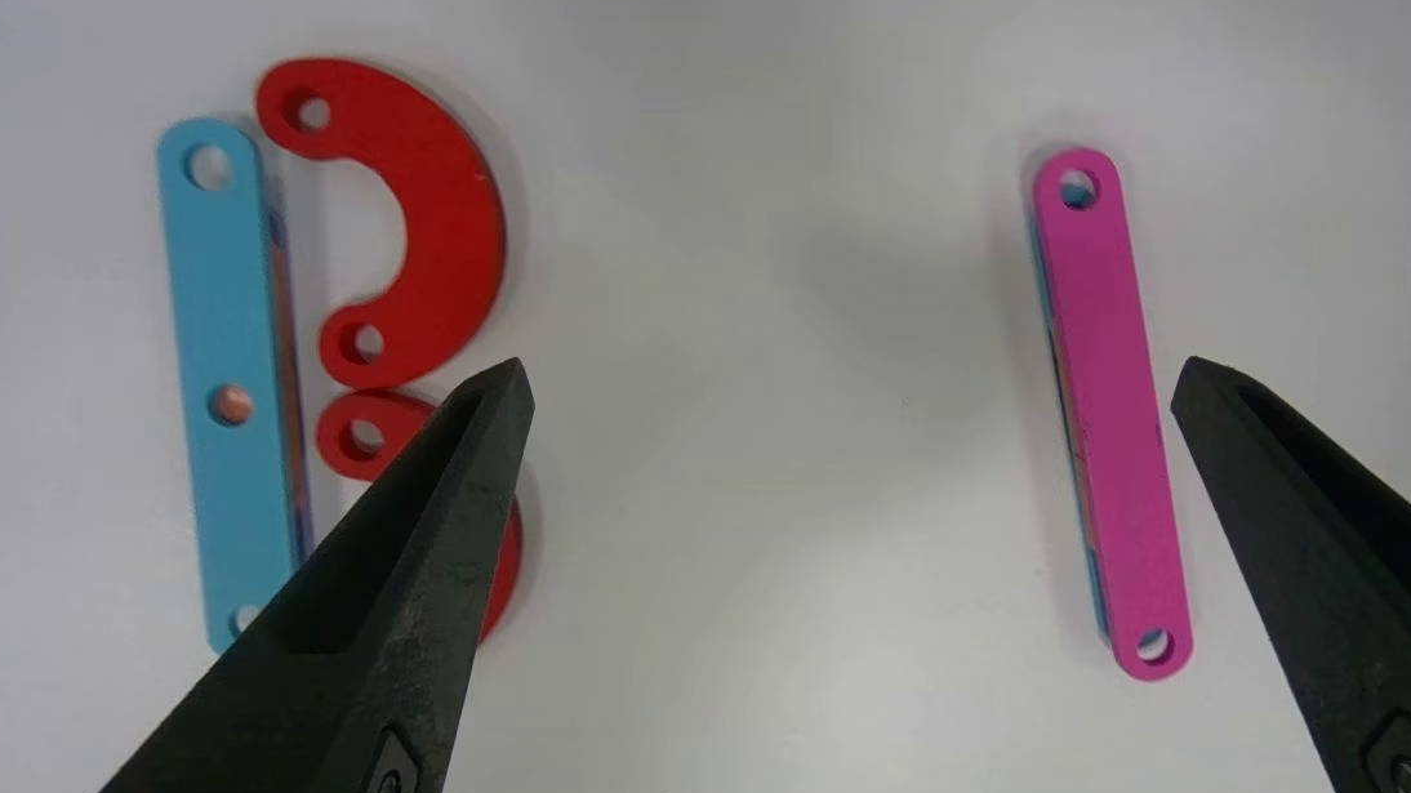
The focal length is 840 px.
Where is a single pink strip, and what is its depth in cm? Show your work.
Position in the image: (1114, 415)
Edge pixels: (1066, 148), (1154, 680)
Apparent size = sqrt((1154 - 1066)**2 + (680 - 148)**2) = 539 px
True size ~ 13.1 cm
Distance from the camera = focal length * true size / apparent size = 840 * 13.1 / 539 = 20.4 cm
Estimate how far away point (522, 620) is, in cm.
20.4
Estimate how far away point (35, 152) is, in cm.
18.3
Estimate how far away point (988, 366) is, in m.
0.204
